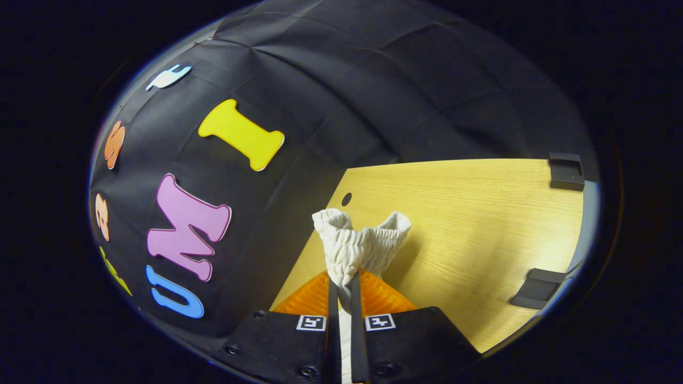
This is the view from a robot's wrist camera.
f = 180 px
distant one of the gathered elastic waist at column 360, row 242, the point at column 363, row 140: The point at column 363, row 140
how much farther the point at column 359, row 206 is than the point at column 449, row 208: 26 cm
the gathered elastic waist at column 360, row 242 to the point at column 244, row 163 dist: 56 cm
viewer distance to the point at column 307, row 316: 7 cm
